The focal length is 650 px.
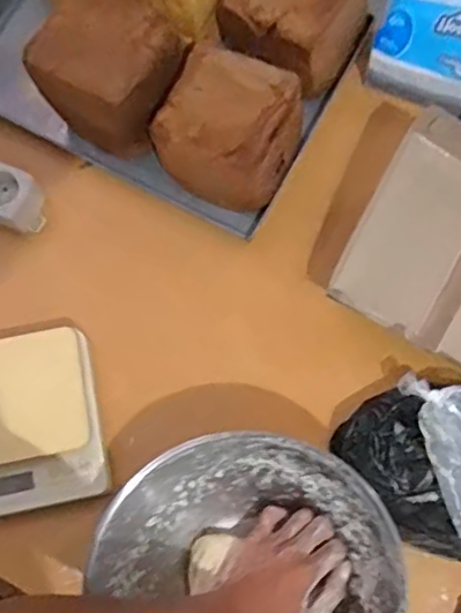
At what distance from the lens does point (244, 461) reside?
1.935 feet

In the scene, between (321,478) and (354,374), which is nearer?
(321,478)

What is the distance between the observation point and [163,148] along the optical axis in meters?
0.689

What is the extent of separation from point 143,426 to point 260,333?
0.155 m

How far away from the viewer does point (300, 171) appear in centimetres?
72.4

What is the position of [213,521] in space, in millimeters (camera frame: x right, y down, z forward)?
(-17, 210, 613)

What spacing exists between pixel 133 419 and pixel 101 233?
0.211 m

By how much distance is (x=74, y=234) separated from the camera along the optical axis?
74.6 cm

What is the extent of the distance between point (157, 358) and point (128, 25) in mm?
321

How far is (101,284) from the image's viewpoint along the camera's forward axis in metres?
0.722

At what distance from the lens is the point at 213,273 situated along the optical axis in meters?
0.715

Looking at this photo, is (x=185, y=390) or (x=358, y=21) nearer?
(x=185, y=390)

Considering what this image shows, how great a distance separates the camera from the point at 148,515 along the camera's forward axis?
581 millimetres

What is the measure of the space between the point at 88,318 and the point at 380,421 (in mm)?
327

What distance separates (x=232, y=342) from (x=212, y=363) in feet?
0.102

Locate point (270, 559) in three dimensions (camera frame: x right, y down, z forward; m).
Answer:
(0.035, 0.225, 0.550)

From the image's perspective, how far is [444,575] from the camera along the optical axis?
1.885 ft

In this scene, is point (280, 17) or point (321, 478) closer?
point (321, 478)

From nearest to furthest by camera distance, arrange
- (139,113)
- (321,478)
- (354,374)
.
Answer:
(321,478)
(354,374)
(139,113)

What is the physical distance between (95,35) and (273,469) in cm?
45.0

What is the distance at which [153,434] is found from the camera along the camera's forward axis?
0.665 meters

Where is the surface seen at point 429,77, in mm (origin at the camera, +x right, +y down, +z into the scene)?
(207, -233, 691)

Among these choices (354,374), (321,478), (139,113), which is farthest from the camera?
(139,113)
